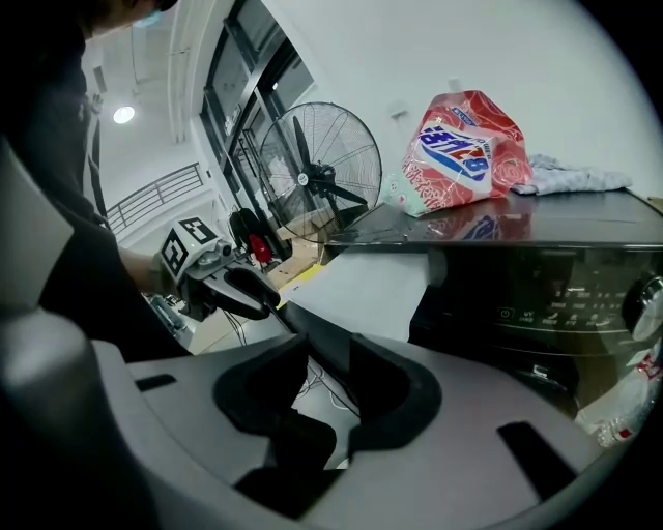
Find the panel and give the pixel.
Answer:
(300, 321)

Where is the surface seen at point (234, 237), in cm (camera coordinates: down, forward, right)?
(-48.6, 292.9, -202.6)

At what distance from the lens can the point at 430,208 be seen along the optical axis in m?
0.21

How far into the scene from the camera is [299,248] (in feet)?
5.16

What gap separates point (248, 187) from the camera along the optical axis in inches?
107.87

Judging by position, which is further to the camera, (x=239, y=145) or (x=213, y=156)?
(x=213, y=156)

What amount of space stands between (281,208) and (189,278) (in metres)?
2.41

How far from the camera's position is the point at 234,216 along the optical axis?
107.10 inches

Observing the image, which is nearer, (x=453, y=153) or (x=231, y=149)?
(x=453, y=153)

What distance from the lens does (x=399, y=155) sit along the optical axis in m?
0.71

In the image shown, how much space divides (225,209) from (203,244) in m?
4.33

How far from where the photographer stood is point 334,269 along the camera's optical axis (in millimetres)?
273

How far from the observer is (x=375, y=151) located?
1.929 feet

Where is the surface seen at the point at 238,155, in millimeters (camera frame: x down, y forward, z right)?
(-1995, 2373, -1767)

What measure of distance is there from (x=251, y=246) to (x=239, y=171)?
1.55 metres

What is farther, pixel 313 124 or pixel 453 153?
pixel 313 124

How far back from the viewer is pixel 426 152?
0.20m

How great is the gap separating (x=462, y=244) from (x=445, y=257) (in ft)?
0.07
